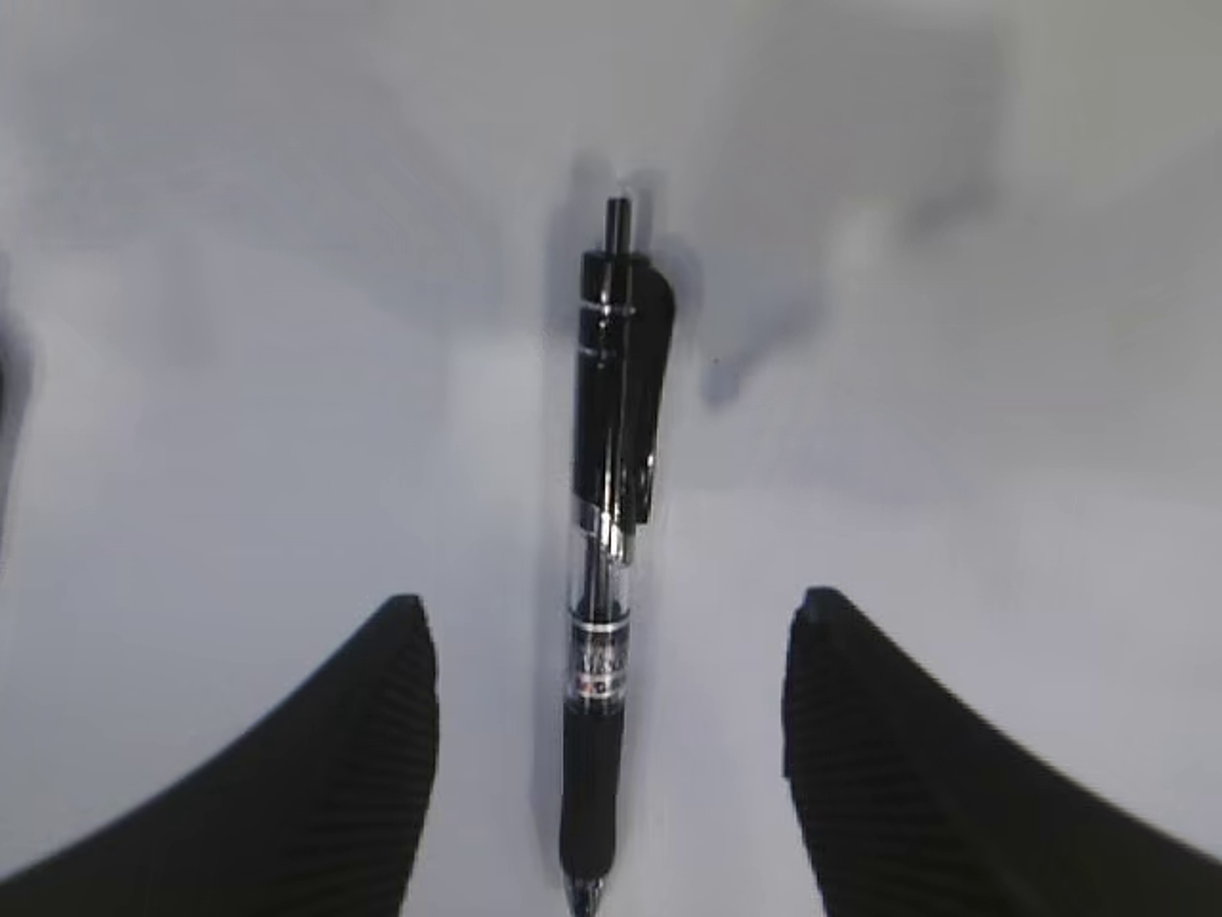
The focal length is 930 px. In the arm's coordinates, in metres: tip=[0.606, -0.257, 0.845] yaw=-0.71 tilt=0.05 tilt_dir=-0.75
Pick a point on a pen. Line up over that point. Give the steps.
Pen: pixel (611, 575)
Going straight down, the gripper lands at: (588, 467)
Offset right in the image: about 0.005 m
Offset up in the image: about -0.021 m
Image right, in the arm's axes = (cos(yaw), sin(yaw)) = (cos(-0.71), sin(-0.71)) = (0.758, -0.652)
Image up, in the arm's axes = (-sin(yaw), cos(yaw)) = (0.652, 0.758)
Move = offset right * image right + offset up * image up = 0.005 * (0.758, -0.652) + (-0.021) * (0.652, 0.758) = (-0.010, -0.019) m
New position = tip + move = (0.606, -0.257) + (-0.010, -0.019) = (0.596, -0.276) m
Distance to move = sqrt((-0.010)^2 + (-0.019)^2) = 0.021 m
Lined up already (within 0.02 m)? 0.021 >= 0.02, so no
